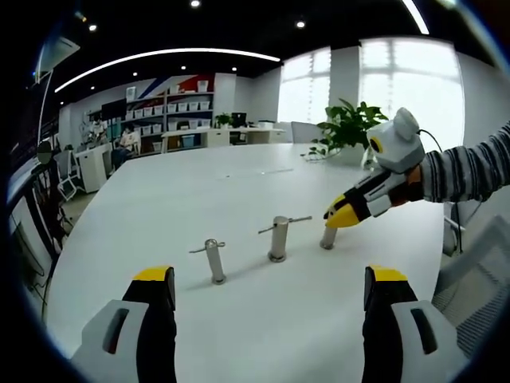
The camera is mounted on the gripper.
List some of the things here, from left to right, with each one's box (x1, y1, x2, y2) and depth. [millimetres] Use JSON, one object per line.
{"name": "white storage bin", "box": [152, 124, 162, 133], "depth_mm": 3842}
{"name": "white office desk", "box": [161, 128, 285, 153], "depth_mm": 2628}
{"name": "white storage bin", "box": [167, 121, 177, 132], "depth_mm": 4017}
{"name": "white storage bin", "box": [178, 103, 187, 112], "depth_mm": 3952}
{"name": "white storage bin", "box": [189, 120, 198, 129], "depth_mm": 4315}
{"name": "white storage bin", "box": [189, 102, 198, 111], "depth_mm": 4106}
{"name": "white storage bin", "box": [198, 81, 209, 93], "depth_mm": 4041}
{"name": "white storage bin", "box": [199, 101, 210, 110], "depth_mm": 4280}
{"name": "white storage bin", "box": [201, 119, 211, 128], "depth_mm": 4474}
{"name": "green potted plant", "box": [215, 113, 233, 128], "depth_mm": 3064}
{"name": "green potted plant", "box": [308, 99, 388, 158], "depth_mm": 739}

